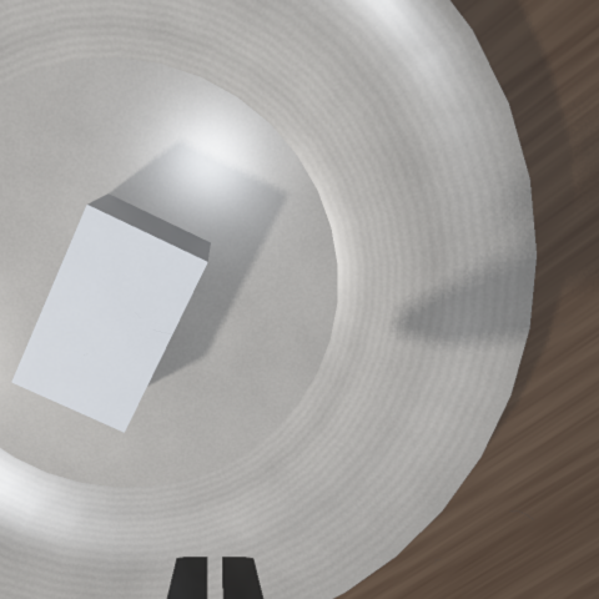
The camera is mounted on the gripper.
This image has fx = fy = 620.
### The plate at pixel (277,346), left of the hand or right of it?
right

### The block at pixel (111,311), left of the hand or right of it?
left

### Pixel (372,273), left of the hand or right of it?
right

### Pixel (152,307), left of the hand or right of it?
left

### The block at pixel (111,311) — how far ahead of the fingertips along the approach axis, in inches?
1.7 inches

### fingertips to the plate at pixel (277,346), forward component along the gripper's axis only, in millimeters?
65 millimeters

